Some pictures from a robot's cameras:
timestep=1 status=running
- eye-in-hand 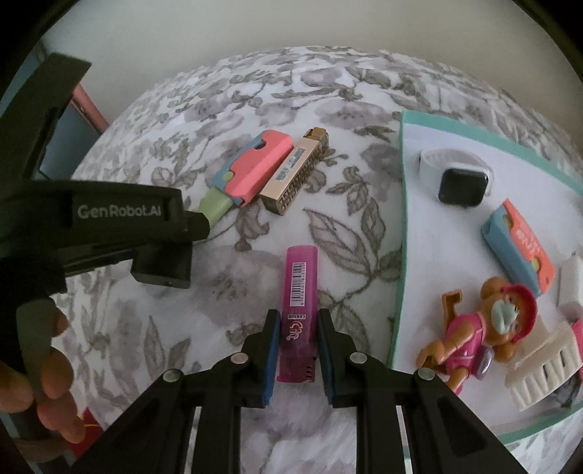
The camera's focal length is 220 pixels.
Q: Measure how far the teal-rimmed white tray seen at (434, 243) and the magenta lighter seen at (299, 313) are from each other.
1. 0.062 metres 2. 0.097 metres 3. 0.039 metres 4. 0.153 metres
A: 2
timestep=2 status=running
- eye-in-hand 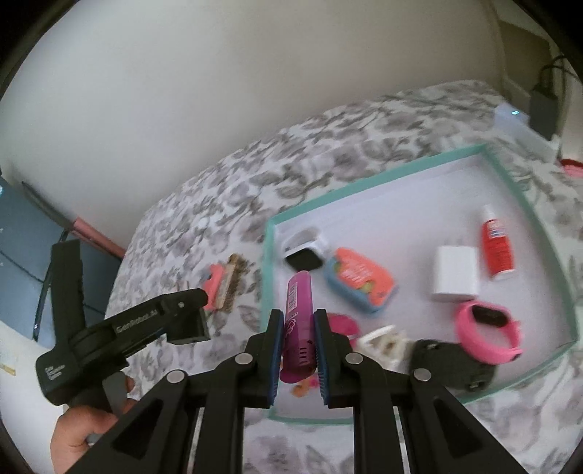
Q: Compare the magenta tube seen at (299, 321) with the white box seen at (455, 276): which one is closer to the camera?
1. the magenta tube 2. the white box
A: 1
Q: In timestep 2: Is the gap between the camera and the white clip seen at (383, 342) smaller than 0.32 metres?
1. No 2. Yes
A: 2
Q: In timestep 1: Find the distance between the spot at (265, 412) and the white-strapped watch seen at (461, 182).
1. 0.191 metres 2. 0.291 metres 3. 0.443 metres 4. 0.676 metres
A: 1
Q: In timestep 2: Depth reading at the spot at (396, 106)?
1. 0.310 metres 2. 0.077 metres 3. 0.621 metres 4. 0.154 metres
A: 1
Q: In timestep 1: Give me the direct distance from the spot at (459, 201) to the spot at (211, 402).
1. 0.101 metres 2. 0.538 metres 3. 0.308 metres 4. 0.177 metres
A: 4
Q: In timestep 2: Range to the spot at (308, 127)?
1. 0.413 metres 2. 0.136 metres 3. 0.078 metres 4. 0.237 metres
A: 1
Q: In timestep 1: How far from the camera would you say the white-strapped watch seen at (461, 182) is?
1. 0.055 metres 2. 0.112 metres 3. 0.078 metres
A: 2
